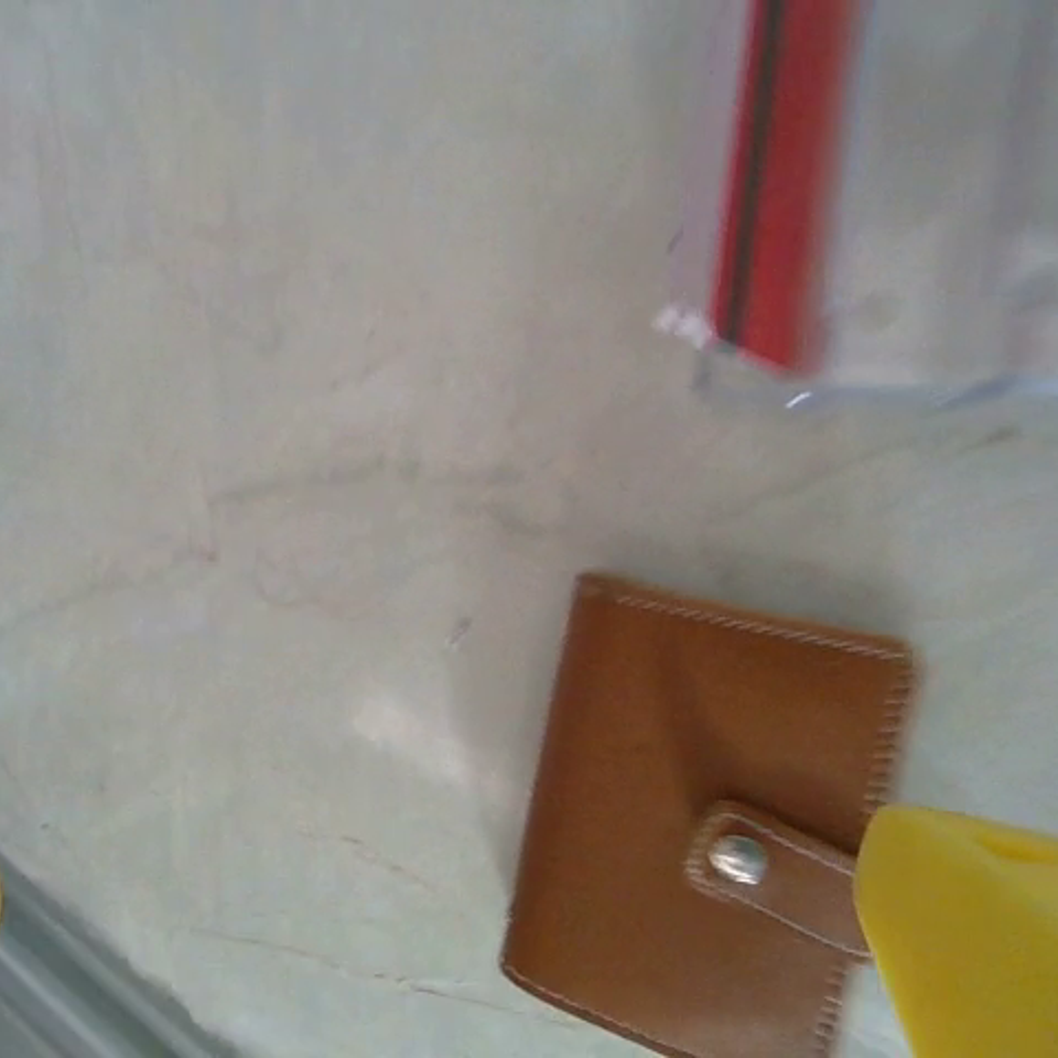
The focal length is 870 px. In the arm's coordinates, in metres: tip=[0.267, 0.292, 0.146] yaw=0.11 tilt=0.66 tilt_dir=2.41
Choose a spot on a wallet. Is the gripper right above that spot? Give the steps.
Wallet: pixel (719, 750)
Going straight down, the gripper lands at: (655, 691)
Gap right in the picture ≈ 0.014 m
Gap up in the picture ≈ -0.013 m
Picture right, in the arm's axes = (cos(yaw), sin(yaw)) = (cos(0.11), sin(0.11)) = (0.994, 0.110)
Picture up, in the arm's axes = (-sin(yaw), cos(yaw)) = (-0.110, 0.994)
Move = gap right * picture right + gap up * picture up = 0.014 * (0.994, 0.110) + (-0.013) * (-0.110, 0.994) = (0.015, -0.011) m
Target = tip + move = (0.267, 0.292) + (0.015, -0.011) = (0.282, 0.281) m
Distance to move = sqrt(0.015^2 + (-0.011)^2) = 0.019 m
Lined up (within 0.02 m)? 0.019 < 0.02, so yes
